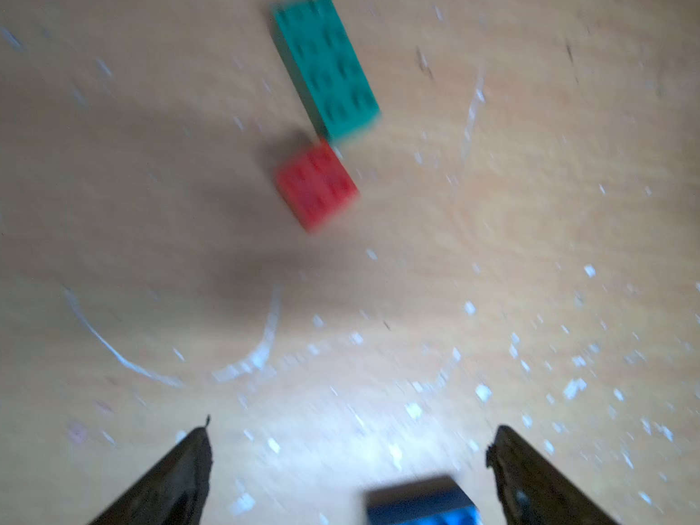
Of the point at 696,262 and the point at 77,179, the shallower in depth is the point at 77,179.
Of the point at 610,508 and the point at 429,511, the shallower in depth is the point at 429,511.
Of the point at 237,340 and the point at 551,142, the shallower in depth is the point at 237,340.
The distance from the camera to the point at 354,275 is 18.0 cm.
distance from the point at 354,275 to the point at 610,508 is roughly 26.5 cm
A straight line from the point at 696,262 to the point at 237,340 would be 37.0 cm long.
